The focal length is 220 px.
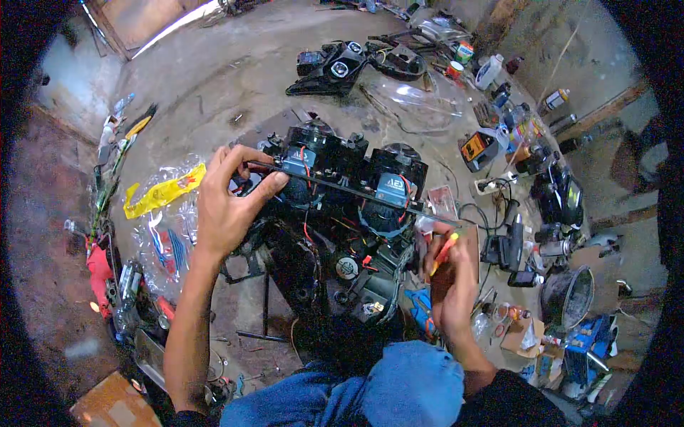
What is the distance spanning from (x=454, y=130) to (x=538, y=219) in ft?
1.95

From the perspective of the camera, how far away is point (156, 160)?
2.249 feet

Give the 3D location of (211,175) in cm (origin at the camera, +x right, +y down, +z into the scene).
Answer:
(-15.0, -4.6, 21.6)

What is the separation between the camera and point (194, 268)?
216 mm

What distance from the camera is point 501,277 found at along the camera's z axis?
2.168 feet

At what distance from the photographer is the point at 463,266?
239 millimetres

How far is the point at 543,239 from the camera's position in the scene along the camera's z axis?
688 mm

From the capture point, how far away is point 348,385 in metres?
0.34

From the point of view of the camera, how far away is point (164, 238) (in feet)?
1.91

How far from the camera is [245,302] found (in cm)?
60.9

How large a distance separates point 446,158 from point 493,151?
194mm

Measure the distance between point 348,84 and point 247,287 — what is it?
32.43 inches

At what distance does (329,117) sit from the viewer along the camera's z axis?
0.75 m

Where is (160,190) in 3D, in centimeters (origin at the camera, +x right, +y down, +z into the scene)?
(-69.6, -9.5, 62.2)

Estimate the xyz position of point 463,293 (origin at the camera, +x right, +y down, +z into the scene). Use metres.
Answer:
(0.151, 0.098, 0.230)

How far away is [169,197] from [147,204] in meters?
0.12

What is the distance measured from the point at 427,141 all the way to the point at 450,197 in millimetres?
232

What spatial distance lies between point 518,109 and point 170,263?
1.59 metres
